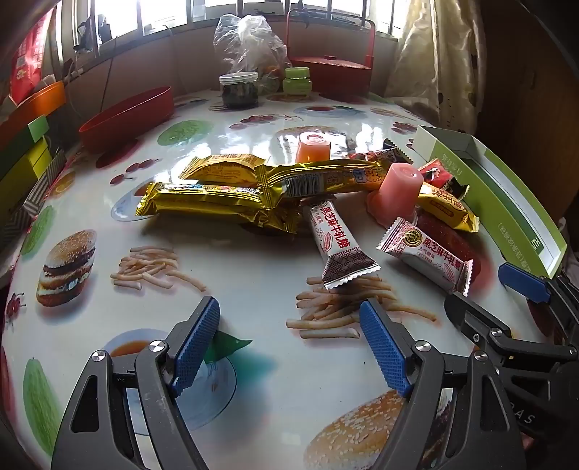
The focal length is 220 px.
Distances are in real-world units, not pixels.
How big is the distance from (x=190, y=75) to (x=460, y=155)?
0.65 metres

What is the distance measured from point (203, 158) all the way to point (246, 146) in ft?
0.19

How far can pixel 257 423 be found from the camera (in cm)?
8.1

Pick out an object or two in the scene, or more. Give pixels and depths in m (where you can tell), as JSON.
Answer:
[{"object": "red bowl", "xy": [130, 116], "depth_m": 0.249}, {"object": "green jar", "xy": [297, 81], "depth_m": 0.343}, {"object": "green box lid", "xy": [507, 203]}, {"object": "red handled basket", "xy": [331, 69], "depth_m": 0.364}, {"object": "lidded jar", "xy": [239, 90], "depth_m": 0.313}, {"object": "plastic bag", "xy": [250, 43]}]

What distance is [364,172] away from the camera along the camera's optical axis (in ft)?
0.53

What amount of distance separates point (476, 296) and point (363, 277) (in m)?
0.10

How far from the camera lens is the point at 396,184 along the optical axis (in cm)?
14.0

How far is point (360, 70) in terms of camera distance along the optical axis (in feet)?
1.22

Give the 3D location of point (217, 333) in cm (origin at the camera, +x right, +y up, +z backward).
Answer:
(-3.8, -4.9, -11.0)

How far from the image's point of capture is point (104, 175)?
0.699 ft

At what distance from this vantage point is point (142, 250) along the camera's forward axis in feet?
0.47

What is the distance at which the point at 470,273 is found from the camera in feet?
0.38

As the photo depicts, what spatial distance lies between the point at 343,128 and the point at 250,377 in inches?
11.88

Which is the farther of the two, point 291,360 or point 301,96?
point 301,96

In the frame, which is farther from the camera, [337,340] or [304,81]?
[304,81]

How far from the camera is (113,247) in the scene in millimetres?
143

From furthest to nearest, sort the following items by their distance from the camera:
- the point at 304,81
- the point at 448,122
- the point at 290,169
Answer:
the point at 448,122
the point at 304,81
the point at 290,169

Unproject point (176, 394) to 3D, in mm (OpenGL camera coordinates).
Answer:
(-38, -52, -56)
